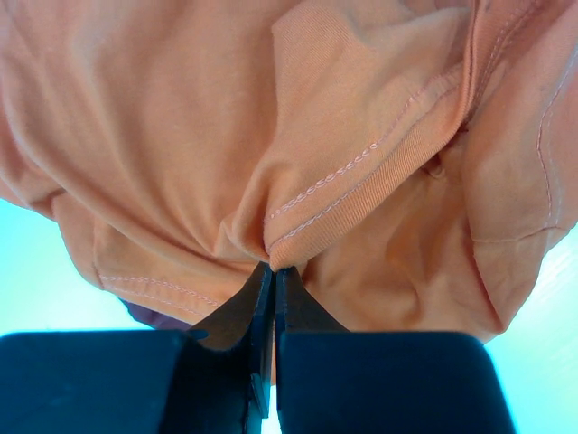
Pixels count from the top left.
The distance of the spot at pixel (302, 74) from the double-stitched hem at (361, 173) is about 1.6 inches.
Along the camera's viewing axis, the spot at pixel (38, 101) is 5.9 inches out.
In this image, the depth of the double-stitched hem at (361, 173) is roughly 5.0 inches.
